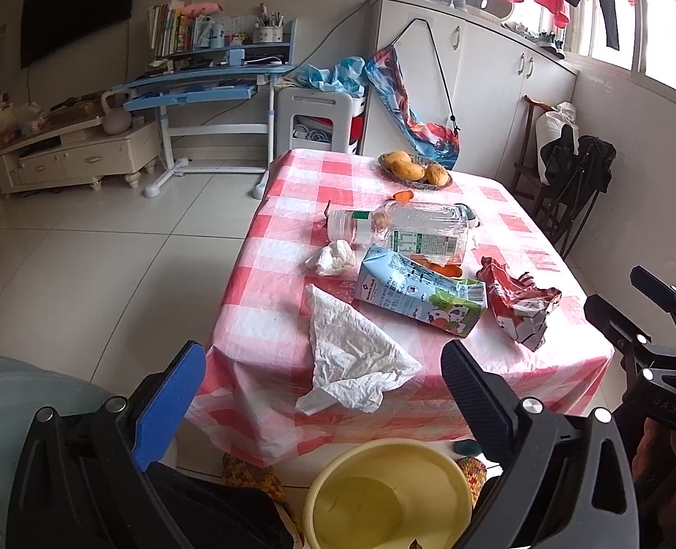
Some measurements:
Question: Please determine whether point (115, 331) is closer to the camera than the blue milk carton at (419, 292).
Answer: no

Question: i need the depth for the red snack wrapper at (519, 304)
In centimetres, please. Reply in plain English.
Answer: From where the picture was taken, the red snack wrapper at (519, 304) is about 26 cm away.

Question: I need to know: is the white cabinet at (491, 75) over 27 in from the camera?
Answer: yes

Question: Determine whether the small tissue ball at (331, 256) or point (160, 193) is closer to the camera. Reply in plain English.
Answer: Comparing how far the small tissue ball at (331, 256) and point (160, 193) are from the camera, the nearer is the small tissue ball at (331, 256).

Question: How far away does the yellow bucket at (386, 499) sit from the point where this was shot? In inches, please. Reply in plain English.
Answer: Looking through the camera, the yellow bucket at (386, 499) is about 17 in away.

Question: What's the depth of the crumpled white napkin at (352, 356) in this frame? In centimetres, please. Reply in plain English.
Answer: From where the picture was taken, the crumpled white napkin at (352, 356) is about 22 cm away.

